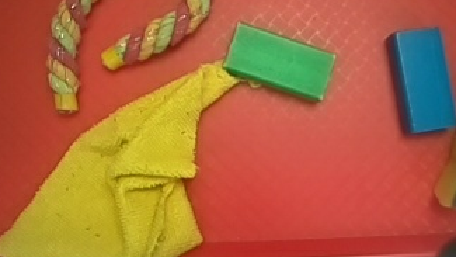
viewer distance to the green block: 25.7 cm
approx. length of the green block: 5.8 cm
grip width for the green block: 2.8 cm
